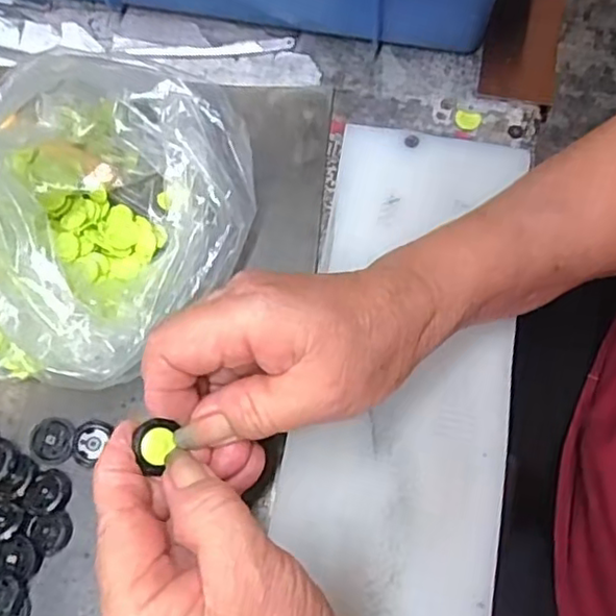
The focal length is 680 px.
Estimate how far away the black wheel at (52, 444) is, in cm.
30.7
